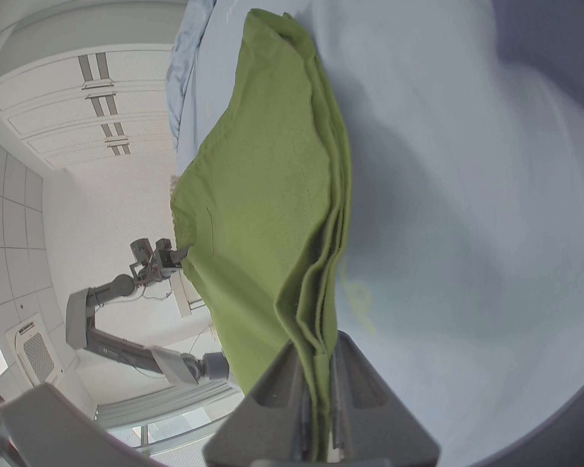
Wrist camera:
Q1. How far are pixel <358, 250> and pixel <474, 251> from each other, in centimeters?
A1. 6.4 centimetres

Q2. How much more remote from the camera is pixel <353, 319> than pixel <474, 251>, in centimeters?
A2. 6.9 centimetres

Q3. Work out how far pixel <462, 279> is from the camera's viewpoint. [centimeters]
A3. 6.6 centimetres

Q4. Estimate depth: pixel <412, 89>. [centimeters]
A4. 6.6 centimetres

